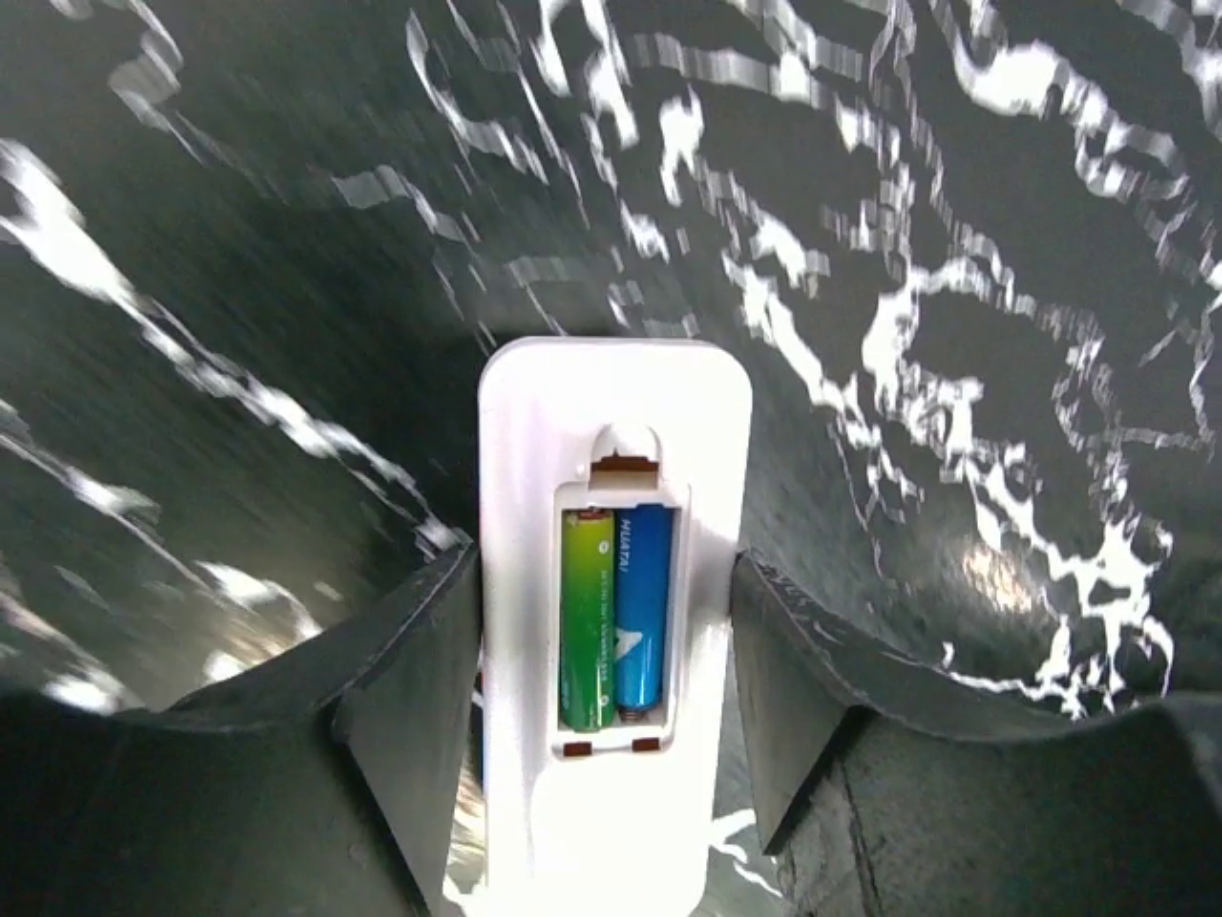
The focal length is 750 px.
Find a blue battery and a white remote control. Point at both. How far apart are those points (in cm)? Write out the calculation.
Blue battery: at (646, 608), depth ≈ 14.3 cm
White remote control: at (611, 449), depth ≈ 13.4 cm
Offset across the image ≈ 3.1 cm
Depth offset = 14.3 - 13.4 = 0.9 cm
Distance = √(offset across the image² + depth offset²) = √(3.1² + 0.9²) = 3.2 cm
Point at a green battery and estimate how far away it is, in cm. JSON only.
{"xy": [587, 616], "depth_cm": 14.0}
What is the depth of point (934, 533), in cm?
21.8
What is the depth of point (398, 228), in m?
0.17
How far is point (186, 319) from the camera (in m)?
0.16
